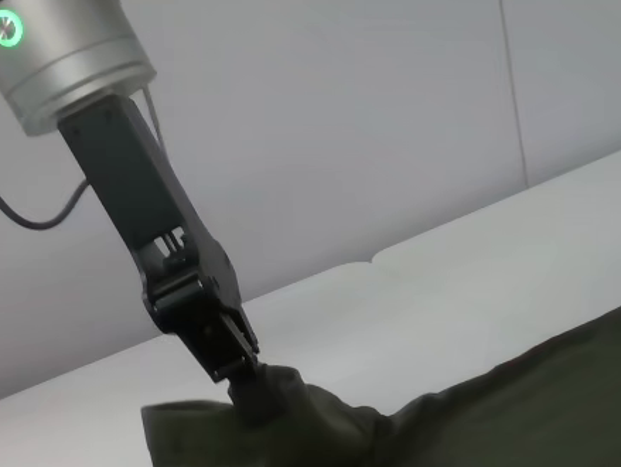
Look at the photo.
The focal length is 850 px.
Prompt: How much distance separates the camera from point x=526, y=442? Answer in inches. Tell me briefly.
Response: Somewhere near 19.3 in.

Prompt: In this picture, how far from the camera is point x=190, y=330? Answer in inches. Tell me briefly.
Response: Roughly 16.0 in from the viewpoint.

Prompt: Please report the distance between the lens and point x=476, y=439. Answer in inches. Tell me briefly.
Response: It's 19.8 in away.

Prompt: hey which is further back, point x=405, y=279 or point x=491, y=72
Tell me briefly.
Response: Point x=491, y=72 is the more distant one.

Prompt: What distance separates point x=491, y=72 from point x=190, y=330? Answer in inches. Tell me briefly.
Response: Around 23.5 in.

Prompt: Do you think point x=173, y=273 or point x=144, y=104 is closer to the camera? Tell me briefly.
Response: Going with point x=173, y=273.

